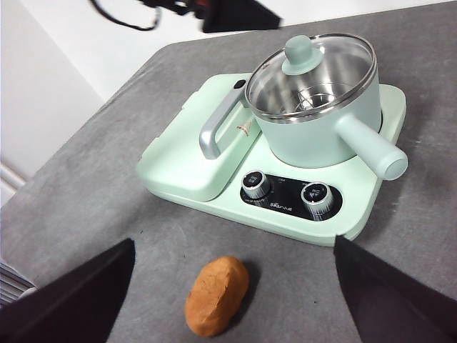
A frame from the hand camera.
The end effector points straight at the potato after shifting 19 millimeters to the left and 189 millimeters down.
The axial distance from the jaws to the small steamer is 243 millimeters.
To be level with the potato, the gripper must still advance 181 millimeters.
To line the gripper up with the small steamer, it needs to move 95 millimeters to the right.
